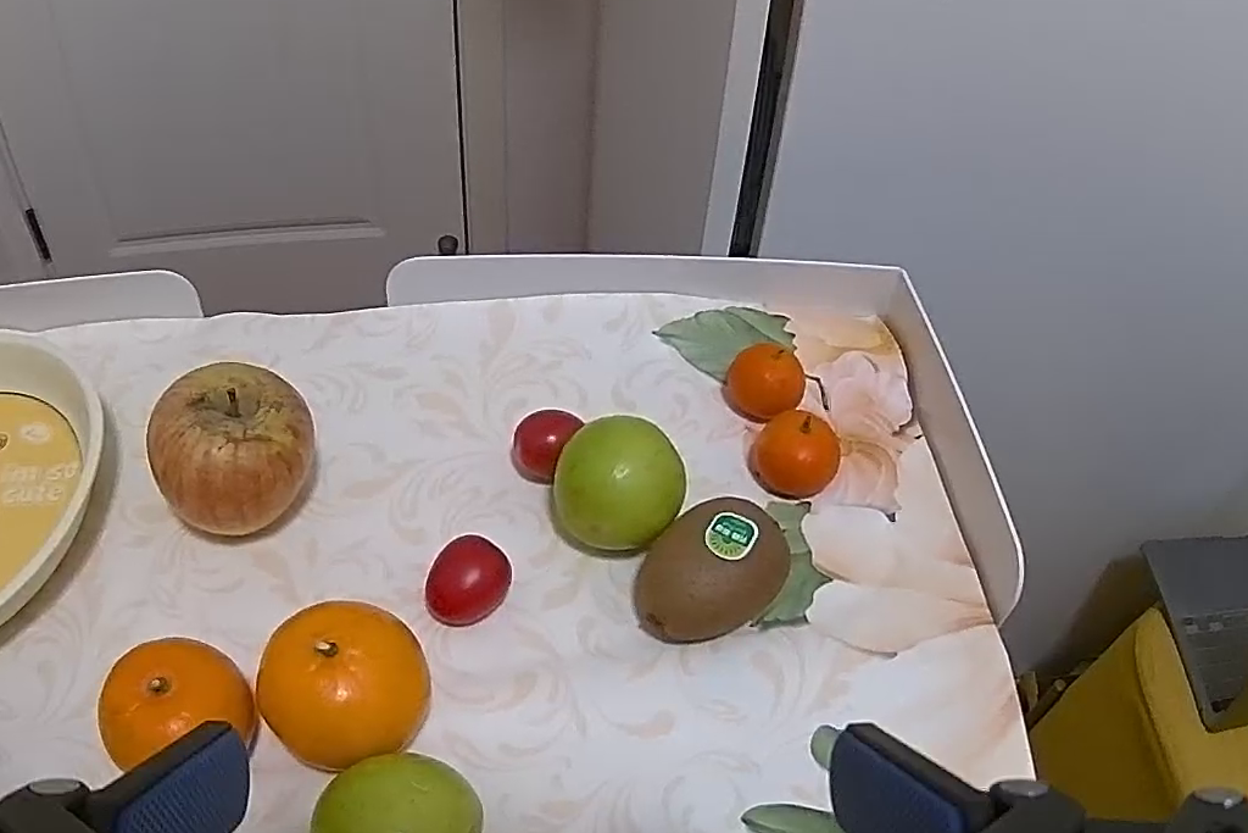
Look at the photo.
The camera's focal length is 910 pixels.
By true physical size, the smaller of the red tomato at <471, 573> and the kiwi is the red tomato.
The bigger orange at <341, 678>, as compared with the kiwi, is found further to the left in the image.
If the robot picked up the kiwi, it would carry it to the large apple at <227, 429> by moving it to the left in the frame.
For the red tomato at <471, 573> to get to the kiwi, it must be dragged across the image to the right.
